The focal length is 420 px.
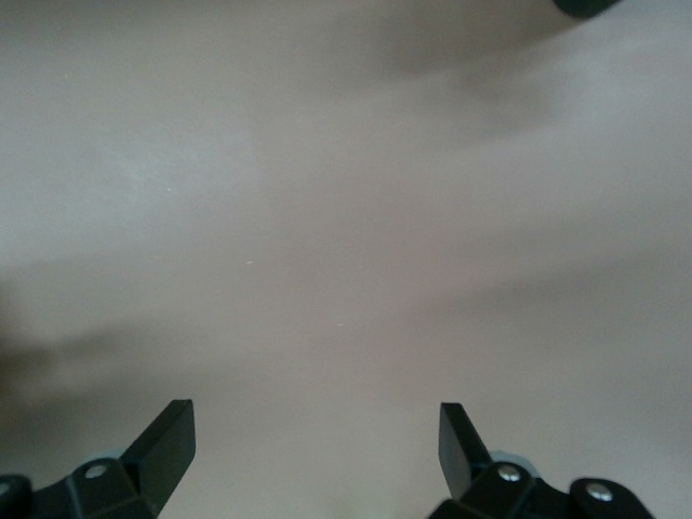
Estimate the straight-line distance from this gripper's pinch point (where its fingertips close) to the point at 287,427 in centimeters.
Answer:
50.3

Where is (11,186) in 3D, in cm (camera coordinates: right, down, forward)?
(-45.7, -10.1, 56.1)

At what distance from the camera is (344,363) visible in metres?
0.60

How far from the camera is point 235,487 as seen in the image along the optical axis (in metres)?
0.64

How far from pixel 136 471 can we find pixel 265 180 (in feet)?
1.55

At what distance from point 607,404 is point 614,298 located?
16.1 centimetres

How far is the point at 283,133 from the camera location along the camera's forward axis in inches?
21.37

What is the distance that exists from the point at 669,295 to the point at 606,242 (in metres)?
0.12

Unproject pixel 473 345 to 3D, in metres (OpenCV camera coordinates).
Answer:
(0.177, 0.120, 0.594)

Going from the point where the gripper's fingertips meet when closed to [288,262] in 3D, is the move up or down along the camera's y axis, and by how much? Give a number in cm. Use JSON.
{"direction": "up", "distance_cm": 5.8}

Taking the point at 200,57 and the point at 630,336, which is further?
the point at 630,336

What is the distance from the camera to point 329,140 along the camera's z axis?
1.783 feet

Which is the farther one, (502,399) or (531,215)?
(502,399)

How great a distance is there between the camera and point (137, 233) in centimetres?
57.0

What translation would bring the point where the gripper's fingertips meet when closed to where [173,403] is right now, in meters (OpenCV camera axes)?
(-0.065, 0.002, 0.016)

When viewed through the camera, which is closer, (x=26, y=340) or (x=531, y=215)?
(x=531, y=215)

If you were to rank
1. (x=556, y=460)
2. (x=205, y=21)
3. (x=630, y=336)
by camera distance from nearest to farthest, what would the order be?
(x=205, y=21) → (x=630, y=336) → (x=556, y=460)

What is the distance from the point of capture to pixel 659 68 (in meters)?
0.52

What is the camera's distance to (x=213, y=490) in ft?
2.12

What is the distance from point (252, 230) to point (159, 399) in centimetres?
29.3

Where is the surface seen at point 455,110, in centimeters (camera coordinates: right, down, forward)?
(13.7, -19.3, 53.4)

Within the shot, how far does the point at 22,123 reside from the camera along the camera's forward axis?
545 mm

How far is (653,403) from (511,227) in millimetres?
343

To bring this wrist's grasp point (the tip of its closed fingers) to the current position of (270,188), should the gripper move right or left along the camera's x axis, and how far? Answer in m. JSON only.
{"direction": "left", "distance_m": 0.093}

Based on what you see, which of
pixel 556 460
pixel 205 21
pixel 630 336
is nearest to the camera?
pixel 205 21

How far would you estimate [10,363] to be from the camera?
0.61 meters

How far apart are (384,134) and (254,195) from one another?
188mm
